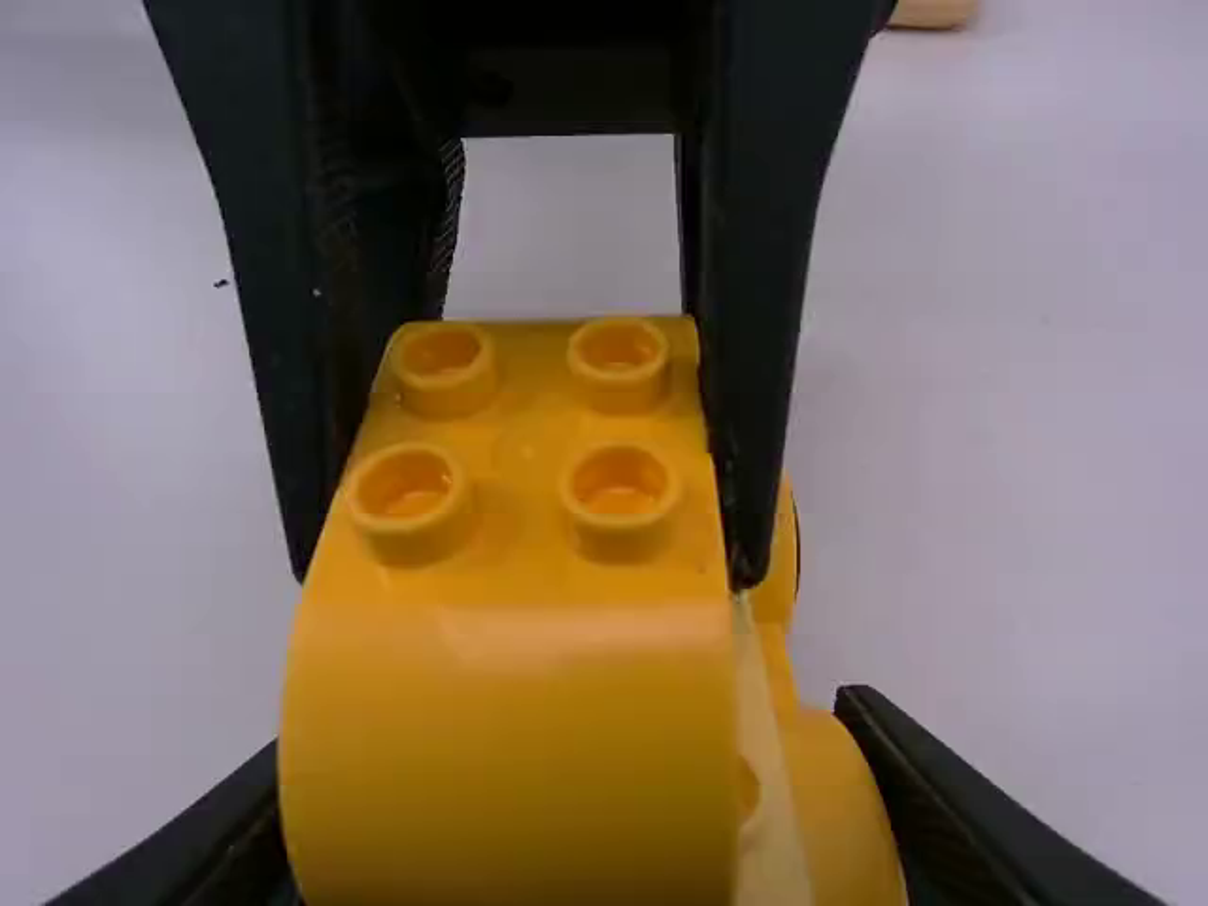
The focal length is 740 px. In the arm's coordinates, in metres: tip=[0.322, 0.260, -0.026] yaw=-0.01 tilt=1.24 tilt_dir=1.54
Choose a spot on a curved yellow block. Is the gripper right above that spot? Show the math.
Curved yellow block: pixel (512, 754)
Going straight down, the gripper lands at: (611, 733)
Gap right in the image ≈ -0.010 m
Gap up in the image ≈ -0.019 m
Image right, in the arm's axes = (cos(yaw), sin(yaw)) = (cos(-0.01), sin(-0.01)) = (1.000, -0.010)
Image up, in the arm's axes = (-sin(yaw), cos(yaw)) = (0.010, 1.000)
Move = gap right × image right + gap up × image up = -0.010 × (1.000, -0.010) + (-0.019) × (0.010, 1.000) = (-0.010, -0.019) m
Goal = tip + move = (0.322, 0.260) + (-0.010, -0.019) = (0.312, 0.241) m
Length of the move = √((-0.010)² + (-0.019)²) = 0.021 m
Lined up (within 0.02 m)? 0.021 ≥ 0.02, so no
